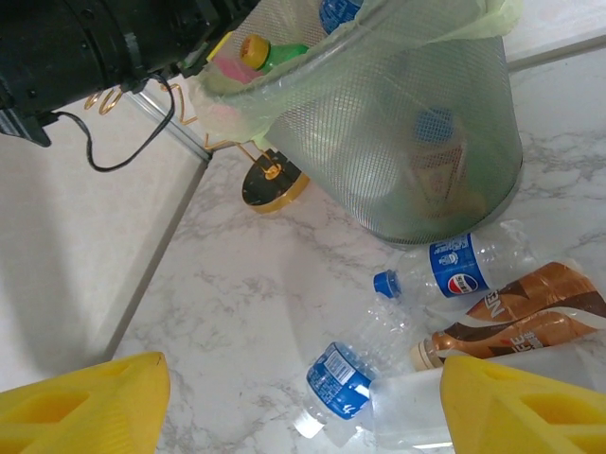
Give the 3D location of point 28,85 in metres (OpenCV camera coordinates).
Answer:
(-0.139, -0.073, 0.187)

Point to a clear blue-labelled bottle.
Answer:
(355, 373)

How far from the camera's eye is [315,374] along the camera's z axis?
36.9 cm

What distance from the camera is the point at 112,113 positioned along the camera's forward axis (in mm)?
800

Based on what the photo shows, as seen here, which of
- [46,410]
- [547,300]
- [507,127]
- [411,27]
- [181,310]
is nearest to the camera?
[46,410]

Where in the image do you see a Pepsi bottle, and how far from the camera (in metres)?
(464, 270), 0.344 metres

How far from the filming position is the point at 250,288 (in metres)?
0.586

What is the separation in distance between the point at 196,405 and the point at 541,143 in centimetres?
55.9

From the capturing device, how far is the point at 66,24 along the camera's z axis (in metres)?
0.191

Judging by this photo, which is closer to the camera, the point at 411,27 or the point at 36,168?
the point at 411,27

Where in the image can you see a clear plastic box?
(416, 407)

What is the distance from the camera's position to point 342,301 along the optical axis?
472 millimetres

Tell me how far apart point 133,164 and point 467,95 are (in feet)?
2.454

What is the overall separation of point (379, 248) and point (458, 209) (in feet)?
0.424

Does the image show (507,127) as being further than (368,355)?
No

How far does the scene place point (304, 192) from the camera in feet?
2.074

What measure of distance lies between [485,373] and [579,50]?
55.1 centimetres

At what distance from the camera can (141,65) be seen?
225mm

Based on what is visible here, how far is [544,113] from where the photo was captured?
441 millimetres

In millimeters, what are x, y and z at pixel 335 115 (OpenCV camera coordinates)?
(24, -83, 271)

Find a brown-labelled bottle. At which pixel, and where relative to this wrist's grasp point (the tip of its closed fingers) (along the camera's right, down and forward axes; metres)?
(512,317), offset (0.168, 0.034, 0.204)
